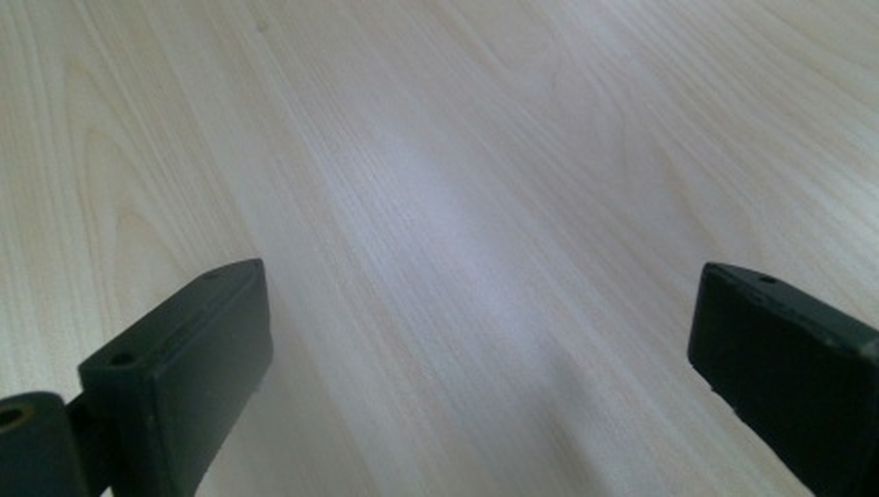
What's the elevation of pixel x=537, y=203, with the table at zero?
0 millimeters
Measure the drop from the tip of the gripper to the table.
41 millimeters
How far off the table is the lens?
147 millimeters
